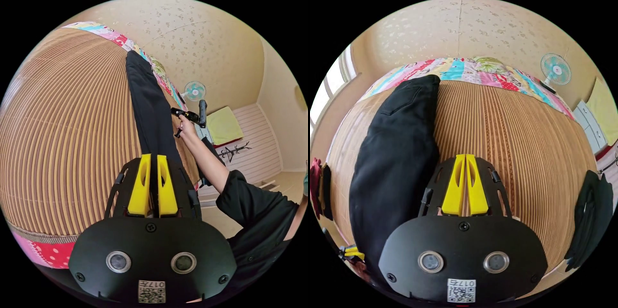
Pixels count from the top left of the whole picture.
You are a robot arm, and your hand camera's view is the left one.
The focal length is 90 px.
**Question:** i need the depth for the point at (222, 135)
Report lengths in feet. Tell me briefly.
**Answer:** Approximately 7.0 ft.

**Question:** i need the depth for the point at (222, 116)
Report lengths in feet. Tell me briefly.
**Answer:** Approximately 6.8 ft.

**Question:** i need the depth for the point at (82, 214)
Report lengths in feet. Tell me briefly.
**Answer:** Approximately 0.3 ft.

